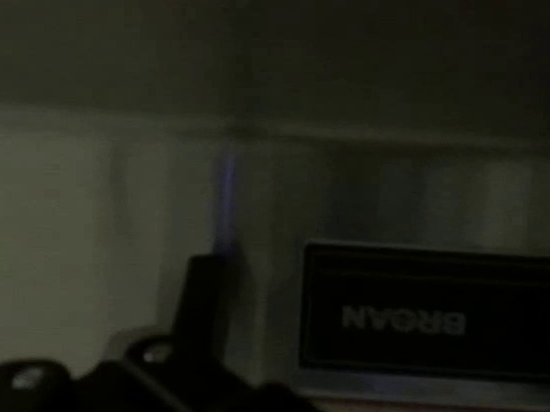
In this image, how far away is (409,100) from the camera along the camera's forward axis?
15.9cm

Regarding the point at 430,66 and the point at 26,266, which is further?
the point at 26,266

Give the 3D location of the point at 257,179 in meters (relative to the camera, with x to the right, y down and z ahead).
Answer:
(-0.004, -0.006, 0.171)

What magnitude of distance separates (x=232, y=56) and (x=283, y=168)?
3.2 cm

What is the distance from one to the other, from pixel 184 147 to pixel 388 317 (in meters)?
0.062

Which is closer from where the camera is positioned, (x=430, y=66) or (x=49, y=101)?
(x=430, y=66)

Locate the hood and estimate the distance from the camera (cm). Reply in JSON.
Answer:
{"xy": [34, 246], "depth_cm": 17.3}

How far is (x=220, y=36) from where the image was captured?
14.3 cm

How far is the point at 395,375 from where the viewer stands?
0.171m

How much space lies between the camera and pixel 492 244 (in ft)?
0.556

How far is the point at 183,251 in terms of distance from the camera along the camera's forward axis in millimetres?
172

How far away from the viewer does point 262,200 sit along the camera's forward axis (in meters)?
0.171

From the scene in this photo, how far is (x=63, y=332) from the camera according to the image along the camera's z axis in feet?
0.567

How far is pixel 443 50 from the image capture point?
0.142 metres

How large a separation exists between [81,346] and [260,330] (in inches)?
1.66

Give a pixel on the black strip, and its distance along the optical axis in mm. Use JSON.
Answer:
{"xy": [503, 328], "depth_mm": 170}

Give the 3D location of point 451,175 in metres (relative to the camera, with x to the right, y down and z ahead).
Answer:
(0.041, -0.007, 0.170)

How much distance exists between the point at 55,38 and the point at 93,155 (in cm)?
3.3
